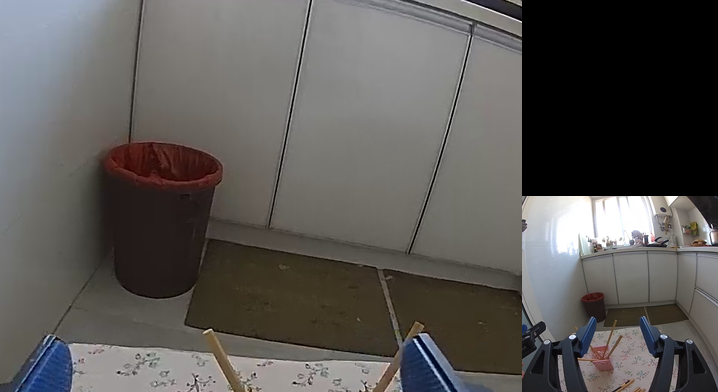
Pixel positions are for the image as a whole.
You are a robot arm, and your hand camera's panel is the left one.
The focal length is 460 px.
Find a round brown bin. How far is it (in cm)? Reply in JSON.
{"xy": [160, 219], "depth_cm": 92.8}
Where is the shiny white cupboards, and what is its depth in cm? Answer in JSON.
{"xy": [381, 129], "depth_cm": 107.2}
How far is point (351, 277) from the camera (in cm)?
122.2
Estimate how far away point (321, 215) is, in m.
1.201
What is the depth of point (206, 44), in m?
1.029
